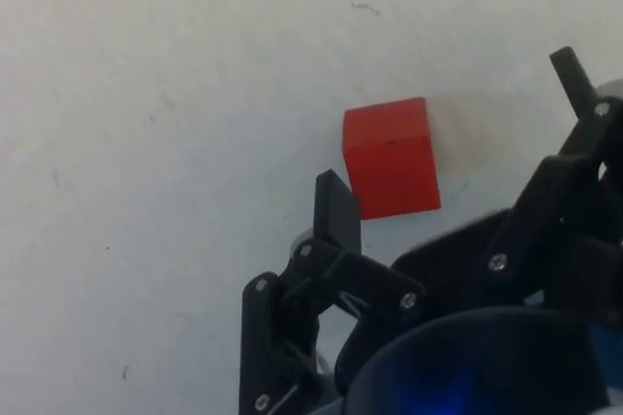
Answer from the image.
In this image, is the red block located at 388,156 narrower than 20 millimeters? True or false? False
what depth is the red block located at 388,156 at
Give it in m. 0.373
